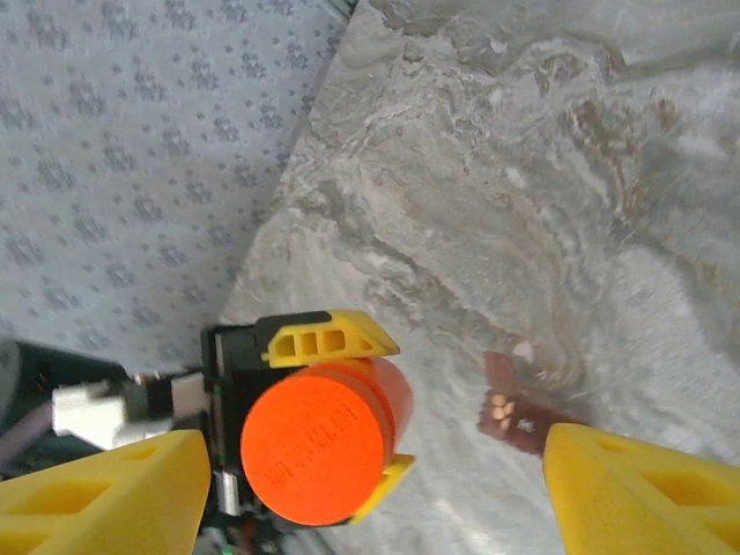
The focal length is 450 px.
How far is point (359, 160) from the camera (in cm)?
65.0
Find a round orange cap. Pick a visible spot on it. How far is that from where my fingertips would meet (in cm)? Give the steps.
Where the fingertips would meet: at (376, 449), depth ~ 9.3 cm
Round orange cap: at (317, 438), depth ~ 15.1 cm
Ahead = object depth - fingertip depth = 15.1 - 9.3 = 5.8 cm
Right of the fingertips ~ -1.9 cm
Down from the fingertips ~ 1.9 cm
Straight-line distance = sqrt(ahead**2 + right**2 + down**2) = sqrt(5.8**2 + (-1.9)**2 + 1.9**2) = 6.4 cm
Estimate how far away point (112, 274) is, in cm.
71.8
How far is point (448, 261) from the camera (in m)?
0.499
